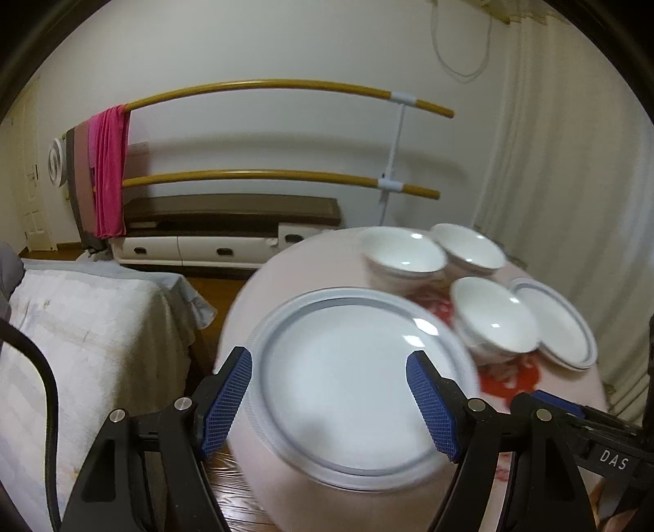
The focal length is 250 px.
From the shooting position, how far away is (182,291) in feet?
2.200

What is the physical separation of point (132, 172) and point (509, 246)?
2.375 meters

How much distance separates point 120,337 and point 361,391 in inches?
20.45

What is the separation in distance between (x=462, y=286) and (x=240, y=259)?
1169 millimetres

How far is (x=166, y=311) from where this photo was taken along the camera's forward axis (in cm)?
59.0

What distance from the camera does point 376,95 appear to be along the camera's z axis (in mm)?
888

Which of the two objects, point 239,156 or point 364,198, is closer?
point 239,156

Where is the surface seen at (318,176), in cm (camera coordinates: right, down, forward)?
(-5.4, -48.6, 107.5)

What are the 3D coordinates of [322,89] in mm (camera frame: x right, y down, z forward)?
(-34, -851, 865)

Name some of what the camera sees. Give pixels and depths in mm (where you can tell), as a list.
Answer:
- pale cover (82, 327)
- single grey-banded plate (352, 385): 217 mm
- curtain (572, 164)
- low bench (229, 213): 1128 mm
- pink cloth (108, 172)

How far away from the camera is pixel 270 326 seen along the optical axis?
24.7 cm

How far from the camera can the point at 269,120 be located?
3.783ft

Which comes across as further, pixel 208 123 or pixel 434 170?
pixel 434 170

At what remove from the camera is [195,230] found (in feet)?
3.890

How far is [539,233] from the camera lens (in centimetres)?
93.1

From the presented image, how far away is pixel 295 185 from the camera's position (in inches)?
54.50

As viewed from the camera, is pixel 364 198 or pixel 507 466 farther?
pixel 364 198

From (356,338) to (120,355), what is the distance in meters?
0.488
